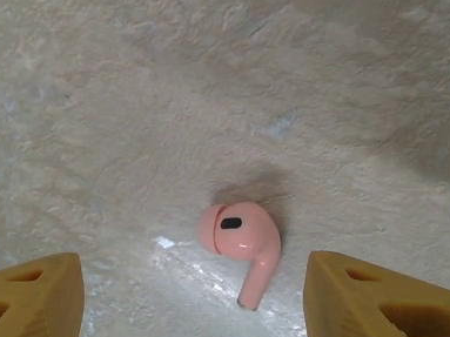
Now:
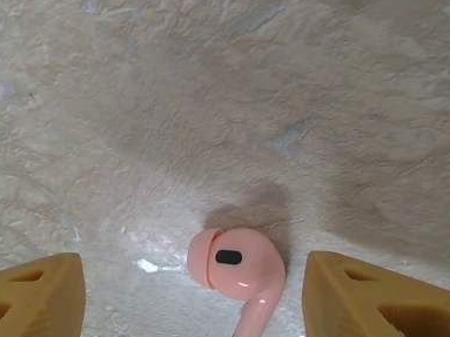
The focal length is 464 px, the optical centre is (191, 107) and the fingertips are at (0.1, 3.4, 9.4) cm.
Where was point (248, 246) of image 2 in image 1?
[247, 214]
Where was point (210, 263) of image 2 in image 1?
[217, 232]
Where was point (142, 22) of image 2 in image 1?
[159, 33]
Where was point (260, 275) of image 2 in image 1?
[257, 237]
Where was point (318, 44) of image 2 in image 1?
[301, 46]
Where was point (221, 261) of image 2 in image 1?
[225, 227]
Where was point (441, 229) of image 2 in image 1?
[408, 197]
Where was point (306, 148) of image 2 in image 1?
[294, 133]
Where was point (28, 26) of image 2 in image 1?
[66, 39]
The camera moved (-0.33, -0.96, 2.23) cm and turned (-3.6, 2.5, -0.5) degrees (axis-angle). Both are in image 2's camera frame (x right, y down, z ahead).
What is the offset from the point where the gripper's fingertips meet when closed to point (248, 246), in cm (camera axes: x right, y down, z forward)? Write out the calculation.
Match in image 1: (247, 214)
Lens distortion: small
Without the rotation = (247, 214) rotated by (3.6, -2.5, 0.5) degrees = (225, 184)
Shift in y = 184 - 246 = -62 px
Pixels from centre = 184 - 107 = 77 px
Depth = (focal length * move down - pixels from centre * move ahead) / shift = (464 * (-0.96) - 77 * 2.23) / (-62) = (-445.44 - 171.71) / (-62) = -617.15 / (-62) = 10.0 cm
Right of the camera = (x - centre x) * depth / focal length = (248 - 191) * 10.0 / 464 = 1.2 cm
Down from the camera = (y - centre y) * depth / focal length = (246 - 107) * 10.0 / 464 = 3.0 cm
Offset = (right, down, depth) - fingertips = (1.2, 3.0, 10.0) - (0.1, 3.4, 9.4) = (1.1, -0.4, 0.6) cm
Would the fingertips close on that exact spot? maybe
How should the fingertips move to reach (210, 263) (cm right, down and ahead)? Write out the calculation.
Match in image 1: (217, 232)
Lens distortion: small
Without the rotation = (217, 232) rotated by (3.6, -2.5, 0.5) degrees = (196, 201)
Shift in y = 201 - 263 = -62 px
Pixels from centre = 201 - 107 = 94 px
Depth = (focal length * move down - pixels from centre * move ahead) / shift = (464 * (-0.96) - 94 * 2.23) / (-62) = (-445.44 - 209.62) / (-62) = -655.06 / (-62) = 10.6 cm
Right of the camera = (x - centre x) * depth / focal length = (210 - 191) * 10.6 / 464 = 0.4 cm
Down from the camera = (y - centre y) * depth / focal length = (263 - 107) * 10.6 / 464 = 3.6 cm
Offset = (right, down, depth) - fingertips = (0.4, 3.6, 10.6) - (0.1, 3.4, 9.4) = (0.3, 0.2, 1.2) cm
Would the fingertips close on that exact spot? maybe
